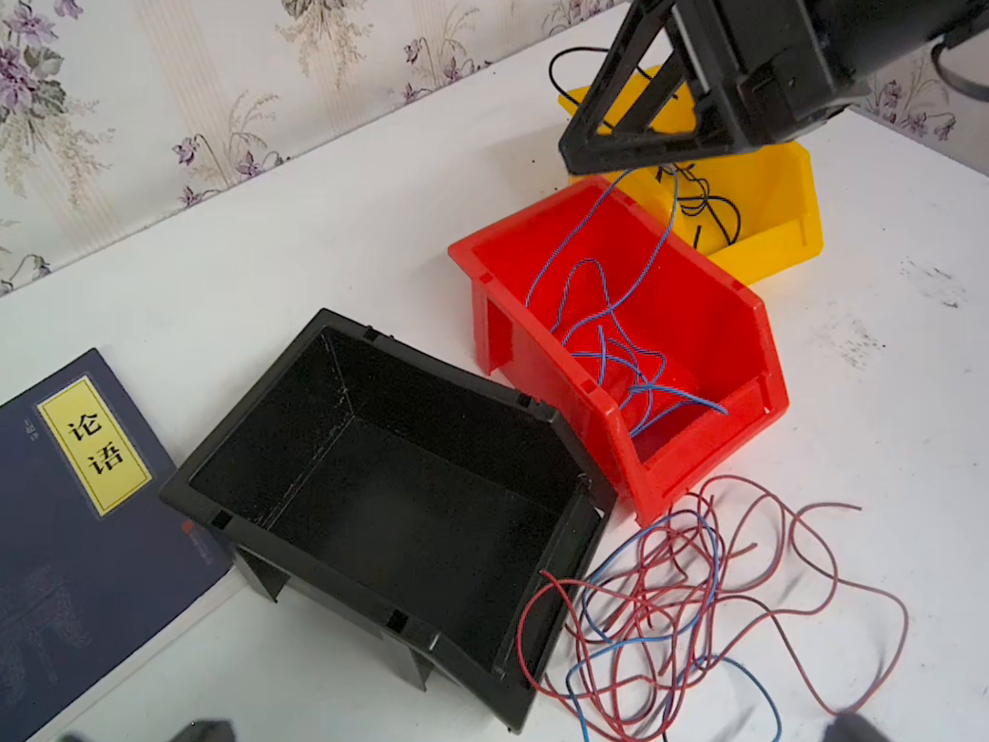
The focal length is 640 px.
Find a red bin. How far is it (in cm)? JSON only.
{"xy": [695, 317], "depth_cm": 39.6}
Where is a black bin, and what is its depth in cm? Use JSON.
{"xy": [391, 479], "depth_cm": 37.1}
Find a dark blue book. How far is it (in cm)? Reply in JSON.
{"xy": [55, 571], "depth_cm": 32.9}
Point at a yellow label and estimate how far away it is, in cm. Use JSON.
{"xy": [112, 472], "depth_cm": 36.0}
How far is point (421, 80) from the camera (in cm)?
64.7
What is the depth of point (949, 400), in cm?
42.1
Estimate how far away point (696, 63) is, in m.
0.21
